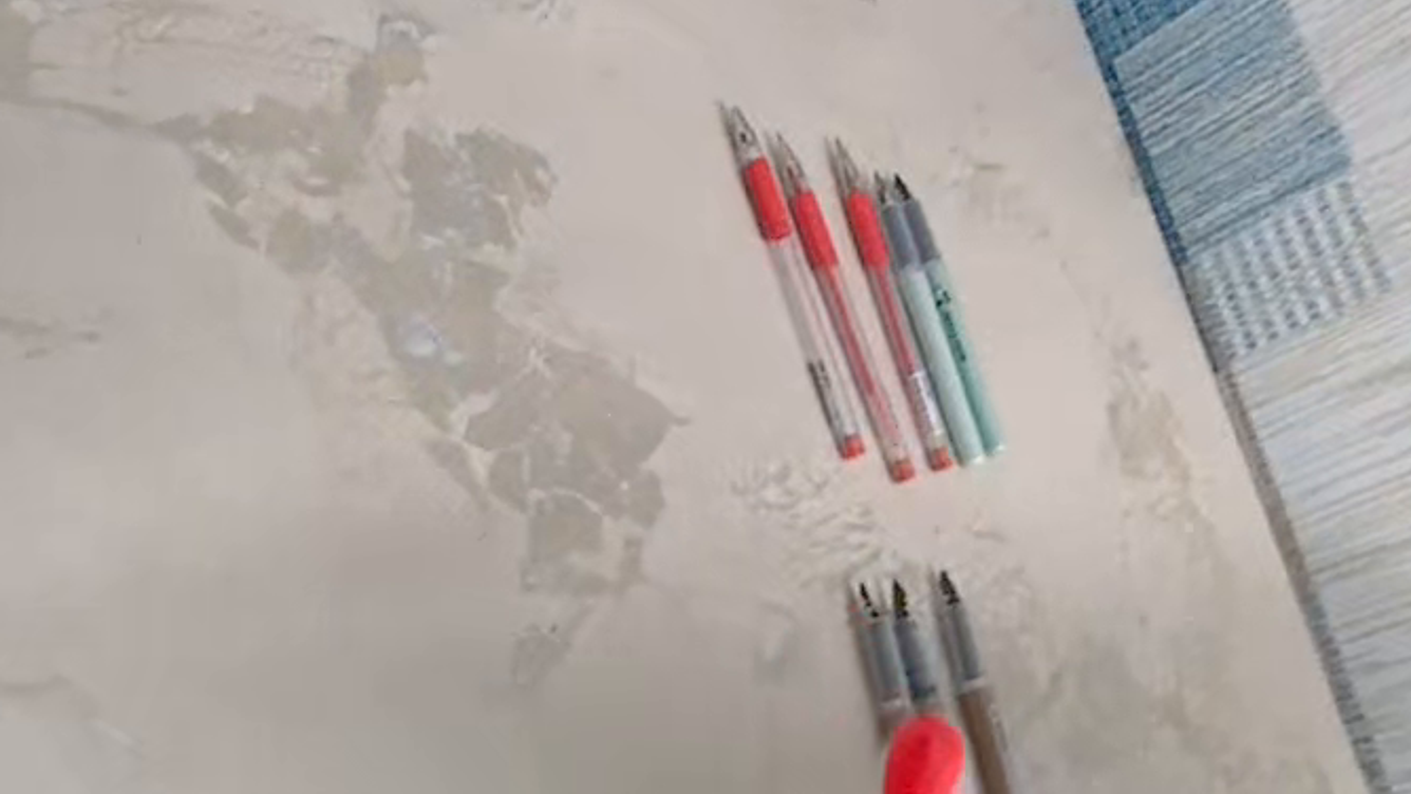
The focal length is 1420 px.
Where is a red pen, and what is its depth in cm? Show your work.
Pixel: (769, 212)
Opposite edges: (737, 111), (853, 460)
Size in the image = sqrt((853 - 737)^2 + (460 - 111)^2) = 368 px
True size: about 13.7 cm
Depth = focal length * true size / size in the image = 1420 * 13.7 / 368 = 52.9 cm
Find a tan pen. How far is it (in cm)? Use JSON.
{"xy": [966, 670], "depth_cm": 53.9}
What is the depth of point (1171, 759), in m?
0.632
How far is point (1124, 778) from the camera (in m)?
0.602
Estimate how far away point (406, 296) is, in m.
0.412
